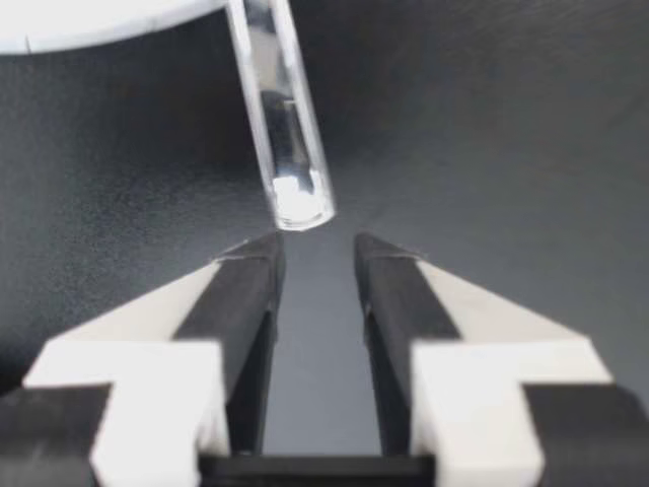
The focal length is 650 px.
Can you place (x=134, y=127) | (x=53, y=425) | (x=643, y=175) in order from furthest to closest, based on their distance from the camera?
(x=643, y=175), (x=134, y=127), (x=53, y=425)

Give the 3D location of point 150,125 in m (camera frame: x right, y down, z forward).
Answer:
(-0.044, -0.033, 0.167)

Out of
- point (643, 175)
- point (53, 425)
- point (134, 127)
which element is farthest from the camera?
point (643, 175)

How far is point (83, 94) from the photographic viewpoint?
0.527 feet

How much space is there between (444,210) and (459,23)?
53mm

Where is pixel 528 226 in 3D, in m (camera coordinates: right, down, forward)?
(0.064, -0.008, 0.201)

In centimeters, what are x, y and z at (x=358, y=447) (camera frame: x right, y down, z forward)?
(1.3, 6.9, 22.8)

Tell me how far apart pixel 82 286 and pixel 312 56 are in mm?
91

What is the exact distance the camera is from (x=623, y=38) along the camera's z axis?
17.8 centimetres

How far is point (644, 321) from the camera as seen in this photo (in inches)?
8.93

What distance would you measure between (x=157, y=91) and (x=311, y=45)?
0.134 feet

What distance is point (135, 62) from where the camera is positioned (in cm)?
15.9

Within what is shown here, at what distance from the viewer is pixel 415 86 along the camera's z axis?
174 millimetres

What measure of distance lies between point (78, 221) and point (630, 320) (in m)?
0.184

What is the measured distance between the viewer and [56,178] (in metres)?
0.169

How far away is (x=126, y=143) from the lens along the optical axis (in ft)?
0.550

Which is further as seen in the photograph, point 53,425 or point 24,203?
point 24,203

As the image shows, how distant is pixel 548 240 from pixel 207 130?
11.1 cm

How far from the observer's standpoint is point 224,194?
17.9 cm

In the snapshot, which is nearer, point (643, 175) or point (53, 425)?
point (53, 425)

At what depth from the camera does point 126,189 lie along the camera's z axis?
0.568ft

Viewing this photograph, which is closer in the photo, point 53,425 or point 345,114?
point 53,425
